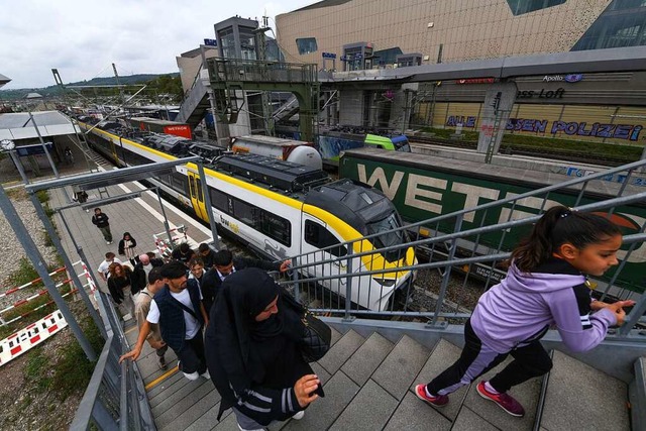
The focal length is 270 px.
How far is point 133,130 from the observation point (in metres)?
17.6

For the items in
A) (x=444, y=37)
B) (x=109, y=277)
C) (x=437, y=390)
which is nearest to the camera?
(x=437, y=390)

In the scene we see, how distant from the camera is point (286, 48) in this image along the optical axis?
4612 centimetres

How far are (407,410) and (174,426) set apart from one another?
8.38ft

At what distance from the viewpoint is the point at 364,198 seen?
6289mm

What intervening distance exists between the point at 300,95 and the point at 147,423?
58.0 ft

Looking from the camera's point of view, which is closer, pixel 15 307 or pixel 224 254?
pixel 224 254

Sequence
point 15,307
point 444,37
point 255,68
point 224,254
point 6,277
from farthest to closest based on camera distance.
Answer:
1. point 444,37
2. point 255,68
3. point 6,277
4. point 15,307
5. point 224,254

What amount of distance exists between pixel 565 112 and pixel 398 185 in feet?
85.3

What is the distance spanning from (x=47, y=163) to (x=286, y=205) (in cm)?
2853

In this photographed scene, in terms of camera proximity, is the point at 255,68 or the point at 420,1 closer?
the point at 255,68

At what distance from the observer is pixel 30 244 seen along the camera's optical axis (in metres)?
3.21

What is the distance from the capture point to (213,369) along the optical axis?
5.67ft

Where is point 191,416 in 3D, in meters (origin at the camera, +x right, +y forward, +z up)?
(-1.50, 3.06, -2.28)

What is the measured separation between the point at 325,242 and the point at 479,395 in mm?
4114

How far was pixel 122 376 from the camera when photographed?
2.54 metres

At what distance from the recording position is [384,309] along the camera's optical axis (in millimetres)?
5570

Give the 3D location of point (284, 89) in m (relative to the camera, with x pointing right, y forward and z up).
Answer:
(-2.36, 16.38, 7.67)

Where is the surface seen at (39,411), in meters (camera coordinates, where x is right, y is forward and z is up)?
(-4.91, 4.67, -3.39)

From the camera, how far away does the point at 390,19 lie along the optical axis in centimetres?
3378

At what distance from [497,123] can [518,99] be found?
12.9m

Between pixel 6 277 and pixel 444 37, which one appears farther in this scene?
pixel 444 37

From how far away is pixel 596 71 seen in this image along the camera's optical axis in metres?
11.7
